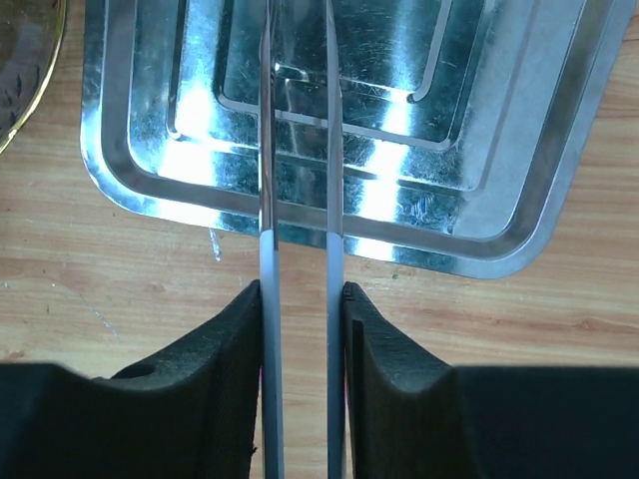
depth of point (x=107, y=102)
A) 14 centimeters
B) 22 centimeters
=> B
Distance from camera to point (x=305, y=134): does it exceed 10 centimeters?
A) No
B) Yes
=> B
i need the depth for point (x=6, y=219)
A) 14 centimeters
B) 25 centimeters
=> B
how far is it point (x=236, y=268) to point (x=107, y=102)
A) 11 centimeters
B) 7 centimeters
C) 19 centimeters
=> A
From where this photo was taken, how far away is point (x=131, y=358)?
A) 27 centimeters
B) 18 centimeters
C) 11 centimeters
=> A
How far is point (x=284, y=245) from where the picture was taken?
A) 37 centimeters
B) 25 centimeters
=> B
